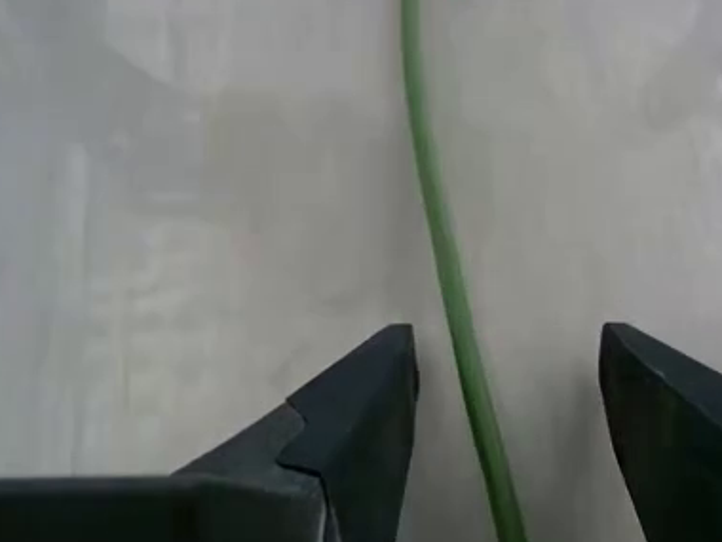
Can you tell how far the green stem is from the camera in inches? Format: JSON

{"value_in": 4.5}

Verify: TCP axis passes within 0.8 inches of the green stem. Format: JSON

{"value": true}

